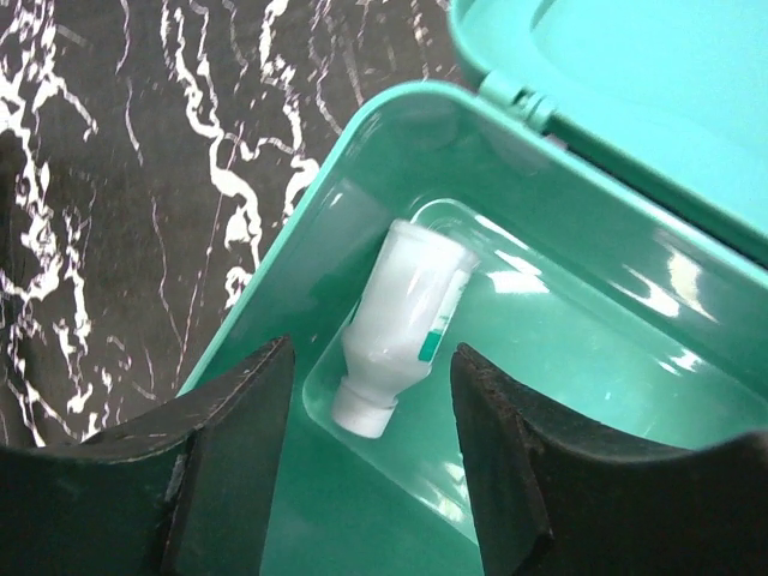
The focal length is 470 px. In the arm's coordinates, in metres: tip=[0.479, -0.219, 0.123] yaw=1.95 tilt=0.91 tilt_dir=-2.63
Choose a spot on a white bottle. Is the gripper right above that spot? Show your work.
White bottle: at (403, 324)
Going straight down, the gripper lands at: (395, 337)
Error right in the picture: about 0.004 m
Error up in the picture: about 0.006 m
Picture right, in the arm's axes = (cos(yaw), sin(yaw)) = (cos(1.95), sin(1.95)) = (-0.370, 0.929)
Picture up, in the arm's axes = (-sin(yaw), cos(yaw)) = (-0.929, -0.370)
Move = error right * picture right + error up * picture up = 0.004 * (-0.370, 0.929) + 0.006 * (-0.929, -0.370) = (-0.007, 0.001) m
New position = tip + move = (0.479, -0.219) + (-0.007, 0.001) = (0.472, -0.218) m
Length of the move = sqrt((-0.007)^2 + 0.001^2) = 0.007 m
Lined up (within 0.02 m)? 0.007 < 0.02, so yes
